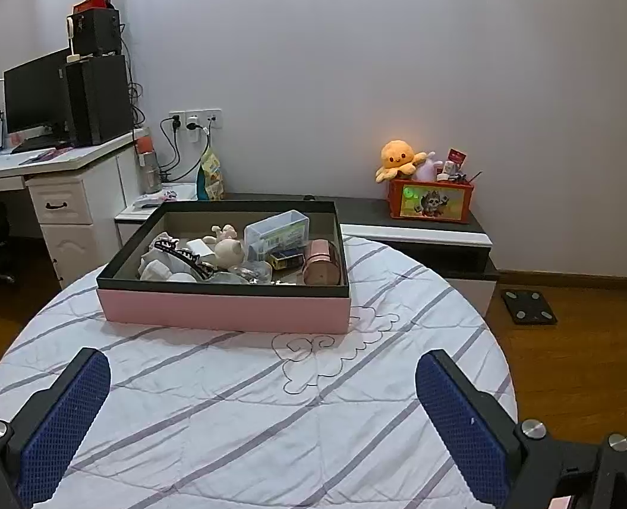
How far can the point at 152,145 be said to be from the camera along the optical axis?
1463 millimetres

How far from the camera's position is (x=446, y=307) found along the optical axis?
1.385 ft

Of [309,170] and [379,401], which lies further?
[309,170]

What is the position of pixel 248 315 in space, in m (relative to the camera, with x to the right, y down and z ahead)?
(-0.067, 0.064, 0.373)

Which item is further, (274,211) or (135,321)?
(274,211)

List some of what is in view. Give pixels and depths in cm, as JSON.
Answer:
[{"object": "pale blue tint", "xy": [277, 231], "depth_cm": 45.9}, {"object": "small cream figurine", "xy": [229, 250], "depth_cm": 45.8}]

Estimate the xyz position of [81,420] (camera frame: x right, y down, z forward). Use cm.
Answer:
(-6.1, 4.6, 7.8)

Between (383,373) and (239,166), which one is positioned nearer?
(383,373)

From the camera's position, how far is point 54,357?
1.025 feet

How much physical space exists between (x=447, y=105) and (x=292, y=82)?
2.153ft

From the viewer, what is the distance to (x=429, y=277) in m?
0.48

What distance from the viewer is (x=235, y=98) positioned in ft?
4.73

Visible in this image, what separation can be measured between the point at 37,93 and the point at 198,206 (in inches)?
60.29

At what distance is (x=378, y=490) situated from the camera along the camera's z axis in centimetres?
22.6

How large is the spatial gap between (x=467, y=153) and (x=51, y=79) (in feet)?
6.38

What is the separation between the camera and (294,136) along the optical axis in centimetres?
150.8

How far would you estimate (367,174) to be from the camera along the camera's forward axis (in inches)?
61.44

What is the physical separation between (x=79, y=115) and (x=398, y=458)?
1.53 metres
